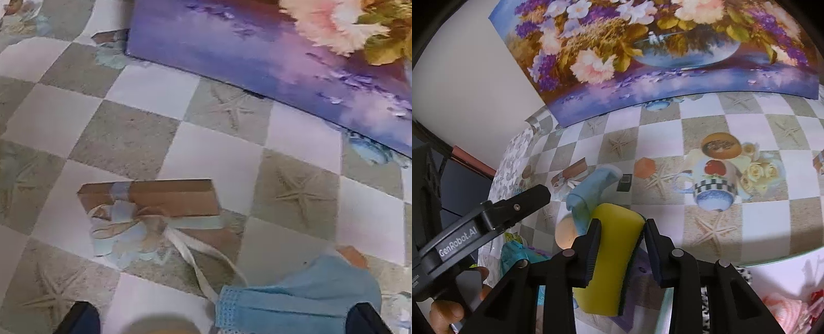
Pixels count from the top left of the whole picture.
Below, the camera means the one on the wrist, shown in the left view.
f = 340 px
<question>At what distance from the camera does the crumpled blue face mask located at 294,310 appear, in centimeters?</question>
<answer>14.6</answer>
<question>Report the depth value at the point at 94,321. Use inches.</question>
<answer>4.0</answer>
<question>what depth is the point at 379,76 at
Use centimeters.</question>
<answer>25.3</answer>
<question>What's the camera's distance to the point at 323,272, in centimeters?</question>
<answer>16.3</answer>
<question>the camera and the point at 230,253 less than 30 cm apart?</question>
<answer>Yes</answer>
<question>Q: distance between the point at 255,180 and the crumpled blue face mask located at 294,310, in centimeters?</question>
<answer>11.4</answer>
